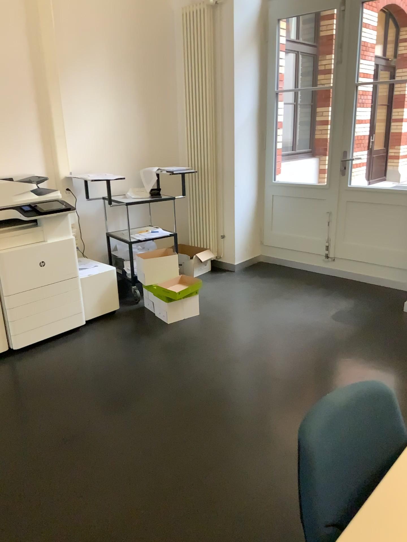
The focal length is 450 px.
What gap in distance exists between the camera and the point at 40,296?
3.23 m

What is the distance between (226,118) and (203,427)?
314cm

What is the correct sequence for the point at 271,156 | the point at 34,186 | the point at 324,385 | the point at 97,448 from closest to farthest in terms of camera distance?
the point at 97,448
the point at 324,385
the point at 34,186
the point at 271,156

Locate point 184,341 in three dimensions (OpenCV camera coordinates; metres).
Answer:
(-0.13, 0.56, 3.32)

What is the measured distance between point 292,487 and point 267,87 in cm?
382

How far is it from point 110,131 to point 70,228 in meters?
1.40

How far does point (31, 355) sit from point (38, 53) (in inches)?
95.3

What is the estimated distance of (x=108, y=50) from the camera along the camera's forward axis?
414 centimetres

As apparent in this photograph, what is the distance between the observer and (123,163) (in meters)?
4.48

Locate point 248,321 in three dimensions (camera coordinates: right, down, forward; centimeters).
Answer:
(36, 45, 360)

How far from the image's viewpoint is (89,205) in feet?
14.1

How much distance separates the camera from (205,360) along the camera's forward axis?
3031mm

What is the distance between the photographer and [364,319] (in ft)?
11.7

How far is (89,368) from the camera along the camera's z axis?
2.95 meters

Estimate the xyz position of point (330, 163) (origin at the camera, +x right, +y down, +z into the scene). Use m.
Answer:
(1.22, -0.98, 4.31)

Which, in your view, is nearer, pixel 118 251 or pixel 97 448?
pixel 97 448

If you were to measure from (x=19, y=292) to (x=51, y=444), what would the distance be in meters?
1.23

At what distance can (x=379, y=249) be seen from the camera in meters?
4.23

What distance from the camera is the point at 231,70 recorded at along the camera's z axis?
436cm

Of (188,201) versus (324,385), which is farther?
(188,201)

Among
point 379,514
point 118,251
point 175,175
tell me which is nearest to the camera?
point 379,514

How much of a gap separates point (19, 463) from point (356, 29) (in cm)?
409

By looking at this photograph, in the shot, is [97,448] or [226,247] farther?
[226,247]
